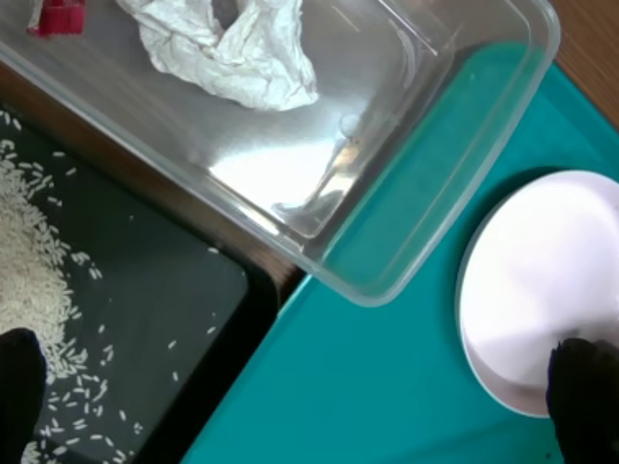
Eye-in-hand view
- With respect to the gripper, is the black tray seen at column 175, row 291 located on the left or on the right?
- The black tray seen at column 175, row 291 is positioned to the gripper's left.
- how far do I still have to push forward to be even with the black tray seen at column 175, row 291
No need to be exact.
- For the fingertips to be even with the black tray seen at column 175, row 291, the arm must advance 8in.
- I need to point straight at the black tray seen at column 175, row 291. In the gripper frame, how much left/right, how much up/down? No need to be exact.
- In the end effector's frame, pointing the fingers straight at the black tray seen at column 175, row 291 calls for a shift of 3in left and 5in down.
